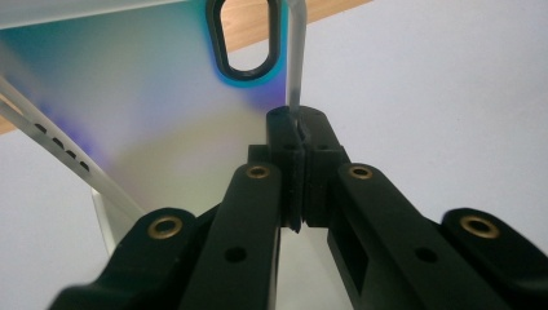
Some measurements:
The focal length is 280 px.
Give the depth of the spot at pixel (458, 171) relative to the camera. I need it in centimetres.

About 23.3 cm from the camera.

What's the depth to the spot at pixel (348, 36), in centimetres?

28.8 cm or so.

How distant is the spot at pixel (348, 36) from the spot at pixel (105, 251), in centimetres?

It comes to 28.5 cm.

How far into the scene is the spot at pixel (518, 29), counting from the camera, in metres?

0.312 m or so.

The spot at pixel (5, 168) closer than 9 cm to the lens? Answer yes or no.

no

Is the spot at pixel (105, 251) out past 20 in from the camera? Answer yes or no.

no

